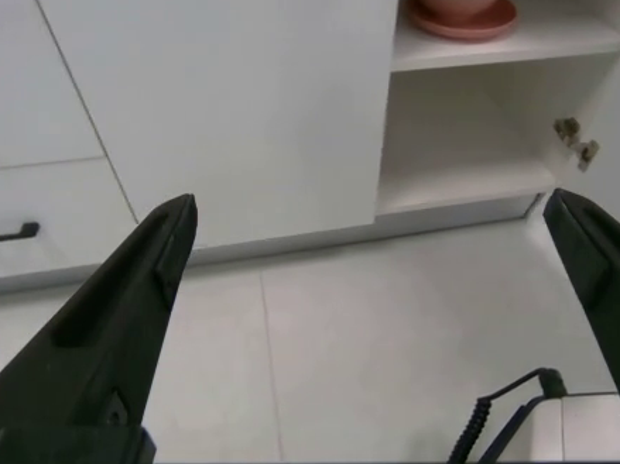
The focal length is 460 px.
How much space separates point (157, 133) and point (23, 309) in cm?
46.7

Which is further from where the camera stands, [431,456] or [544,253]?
[544,253]

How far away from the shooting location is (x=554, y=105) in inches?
33.10

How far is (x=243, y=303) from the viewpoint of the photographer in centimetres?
85.5

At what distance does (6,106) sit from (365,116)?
45.3 centimetres

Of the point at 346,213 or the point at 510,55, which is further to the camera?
the point at 346,213

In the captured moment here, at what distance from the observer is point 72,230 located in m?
0.739

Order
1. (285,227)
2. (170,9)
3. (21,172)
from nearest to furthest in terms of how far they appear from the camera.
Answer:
(170,9)
(21,172)
(285,227)

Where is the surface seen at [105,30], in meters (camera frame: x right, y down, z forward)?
(-0.226, -0.224, 0.537)

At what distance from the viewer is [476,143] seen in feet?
3.087

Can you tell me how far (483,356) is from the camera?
0.771 m

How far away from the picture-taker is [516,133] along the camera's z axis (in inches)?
37.62

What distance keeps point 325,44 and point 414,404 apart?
54.5 cm

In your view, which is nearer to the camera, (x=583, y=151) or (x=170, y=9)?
(x=170, y=9)

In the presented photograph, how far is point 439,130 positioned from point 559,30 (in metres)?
0.313

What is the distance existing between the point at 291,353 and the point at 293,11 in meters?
0.520

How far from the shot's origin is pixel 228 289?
2.871ft

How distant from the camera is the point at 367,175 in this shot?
756 millimetres

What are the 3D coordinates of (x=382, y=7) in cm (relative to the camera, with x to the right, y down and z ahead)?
(8.9, -27.3, 56.6)

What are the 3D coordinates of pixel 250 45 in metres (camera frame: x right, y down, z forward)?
(-0.070, -0.225, 0.573)

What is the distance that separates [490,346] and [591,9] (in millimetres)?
582

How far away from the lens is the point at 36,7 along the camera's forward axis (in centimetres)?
51.3

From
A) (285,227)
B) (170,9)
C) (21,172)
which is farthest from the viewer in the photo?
(285,227)
